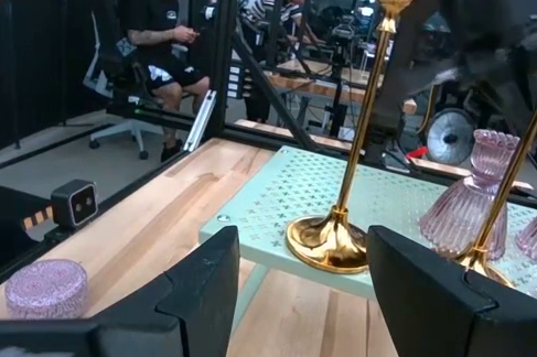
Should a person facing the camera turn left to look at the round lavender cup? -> No
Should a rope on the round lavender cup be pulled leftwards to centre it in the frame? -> No
